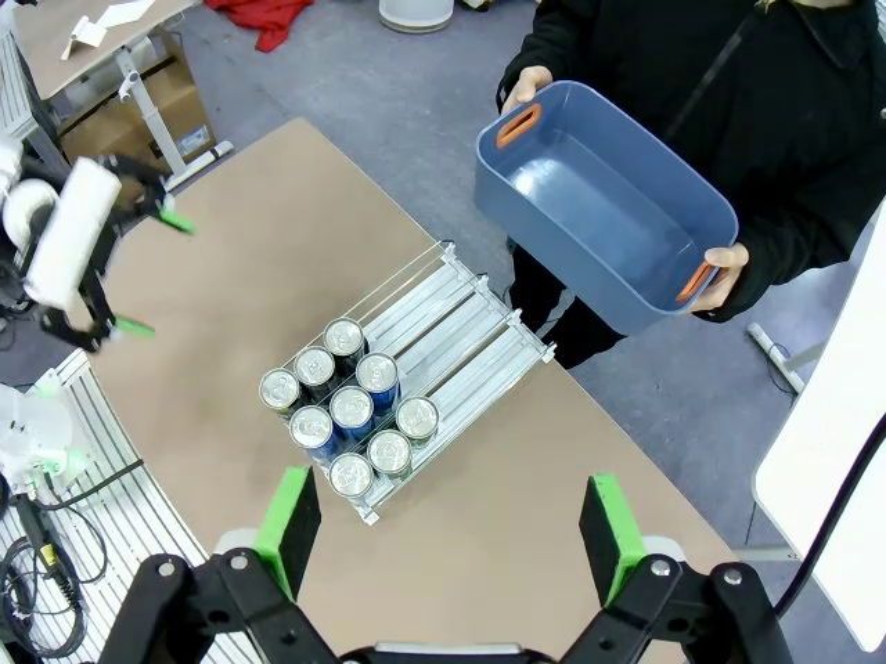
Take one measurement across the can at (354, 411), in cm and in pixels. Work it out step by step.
Physical span ≈ 5.4 cm
Opposite edges: (335, 426), (372, 399)
Span in pixels = √((372 - 335)² + (426 - 399)²) = 46 px
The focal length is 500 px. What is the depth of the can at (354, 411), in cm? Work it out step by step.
Depth = focal length · physical span / span in pixels = 500 · 5.4 / 46 = 58.7 cm
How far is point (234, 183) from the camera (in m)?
0.841
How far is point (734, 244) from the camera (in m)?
0.490
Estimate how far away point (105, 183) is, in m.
0.211
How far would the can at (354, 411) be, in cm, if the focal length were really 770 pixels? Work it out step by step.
Depth = focal length · physical span / span in pixels = 770 · 5.4 / 46 = 90.4 cm
